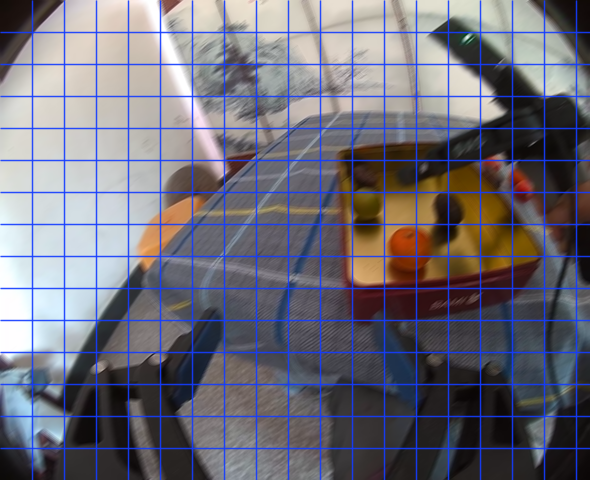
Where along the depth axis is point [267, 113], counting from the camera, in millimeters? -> 1263 millimetres
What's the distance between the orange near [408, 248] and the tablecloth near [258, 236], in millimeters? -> 179 millimetres
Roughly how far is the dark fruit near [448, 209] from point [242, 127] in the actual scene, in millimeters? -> 1556 millimetres
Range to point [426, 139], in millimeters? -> 385 millimetres
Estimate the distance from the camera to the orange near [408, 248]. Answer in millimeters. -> 173 millimetres
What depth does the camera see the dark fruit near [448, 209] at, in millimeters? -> 193 millimetres
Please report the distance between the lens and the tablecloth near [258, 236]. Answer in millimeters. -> 282 millimetres
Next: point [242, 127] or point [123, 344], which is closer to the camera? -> point [123, 344]
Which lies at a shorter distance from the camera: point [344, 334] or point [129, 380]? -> point [129, 380]
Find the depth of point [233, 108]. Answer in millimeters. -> 1304 millimetres
